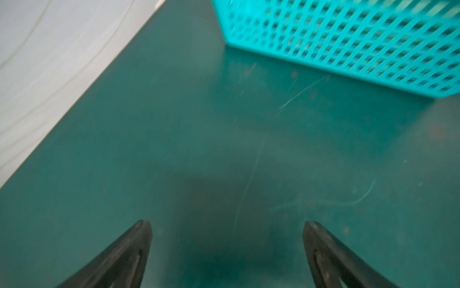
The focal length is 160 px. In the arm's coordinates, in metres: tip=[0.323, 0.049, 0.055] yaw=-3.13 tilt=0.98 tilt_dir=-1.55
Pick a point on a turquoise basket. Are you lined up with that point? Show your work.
Turquoise basket: at (390, 43)
Spot straight below the gripper: (229, 233)
Error right in the image: about 0.146 m
Error up in the image: about 0.137 m
Image right, in the arm's axes = (cos(yaw), sin(yaw)) = (cos(-3.13), sin(-3.13)) = (-1.000, -0.012)
Image up, in the arm's axes = (-sin(yaw), cos(yaw)) = (0.012, -1.000)
Move = error right * image right + error up * image up = 0.146 * (-1.000, -0.012) + 0.137 * (0.012, -1.000) = (-0.144, -0.139) m
Goal = tip + move = (0.323, 0.049) + (-0.144, -0.139) = (0.179, -0.090) m
Distance to move = sqrt((-0.144)^2 + (-0.139)^2) = 0.200 m
Lined up (within 0.02 m)? 0.200 >= 0.02, so no
